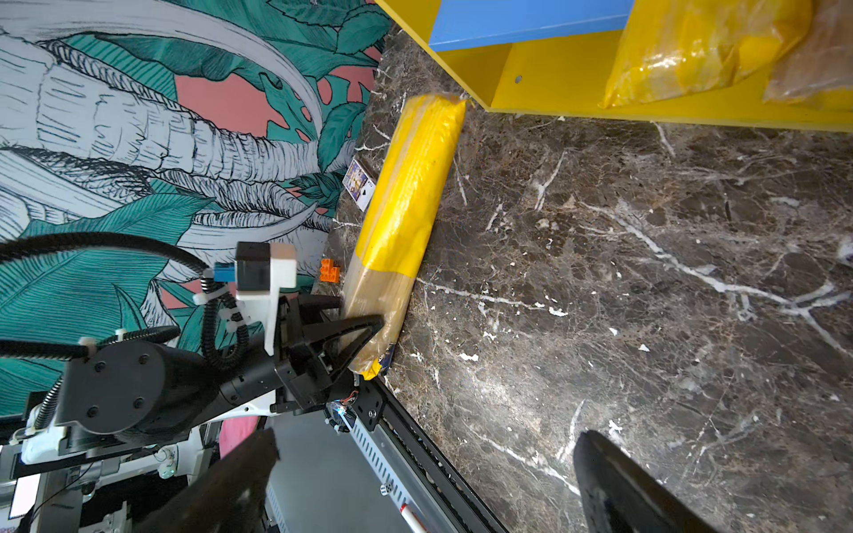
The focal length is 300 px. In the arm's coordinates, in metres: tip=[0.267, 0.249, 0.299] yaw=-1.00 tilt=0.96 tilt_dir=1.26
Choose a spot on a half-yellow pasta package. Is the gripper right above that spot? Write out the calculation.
Half-yellow pasta package: pixel (407, 195)
Where the gripper would land: (615, 378)
Offset right in the picture ≈ -0.106 m
Offset up in the picture ≈ 0.150 m
Picture right, in the arm's axes = (cos(yaw), sin(yaw)) = (cos(-1.00), sin(-1.00)) = (0.540, -0.841)
Picture up, in the arm's axes = (-sin(yaw), cos(yaw)) = (0.841, 0.540)
Move = offset right × picture right + offset up × picture up = -0.106 × (0.540, -0.841) + 0.150 × (0.841, 0.540) = (0.069, 0.170) m
Target = tip + move = (0.267, 0.249) + (0.069, 0.170) = (0.336, 0.419) m
Distance to move = √(0.069² + 0.170²) = 0.183 m
Lined up (within 0.02 m)? 0.183 ≥ 0.02, so no
